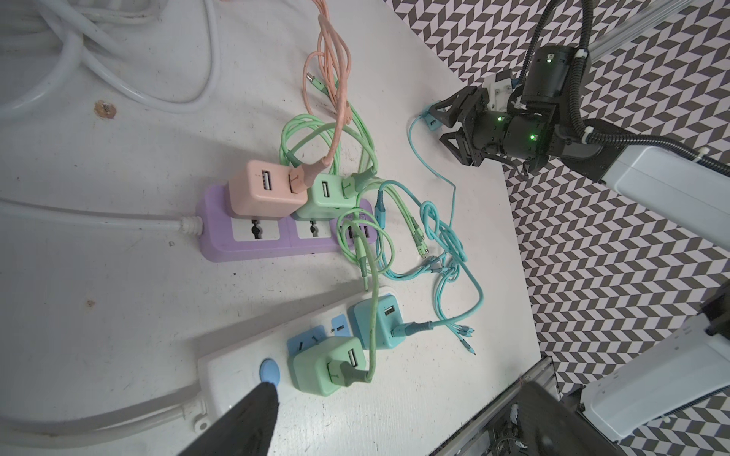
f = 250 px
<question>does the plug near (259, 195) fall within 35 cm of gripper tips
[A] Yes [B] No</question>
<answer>A</answer>
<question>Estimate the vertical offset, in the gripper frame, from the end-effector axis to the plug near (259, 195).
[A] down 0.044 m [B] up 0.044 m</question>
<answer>B</answer>
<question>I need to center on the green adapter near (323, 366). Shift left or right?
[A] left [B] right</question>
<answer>A</answer>
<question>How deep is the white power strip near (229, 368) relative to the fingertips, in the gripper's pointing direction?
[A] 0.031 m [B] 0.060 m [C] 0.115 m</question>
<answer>B</answer>
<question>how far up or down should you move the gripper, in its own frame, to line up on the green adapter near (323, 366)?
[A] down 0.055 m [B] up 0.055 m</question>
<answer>A</answer>
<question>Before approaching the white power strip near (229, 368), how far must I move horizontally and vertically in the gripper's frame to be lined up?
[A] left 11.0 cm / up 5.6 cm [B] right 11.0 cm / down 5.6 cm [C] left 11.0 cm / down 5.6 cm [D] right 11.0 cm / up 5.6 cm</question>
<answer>C</answer>
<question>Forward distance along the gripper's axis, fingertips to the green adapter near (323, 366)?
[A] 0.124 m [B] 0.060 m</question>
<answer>B</answer>
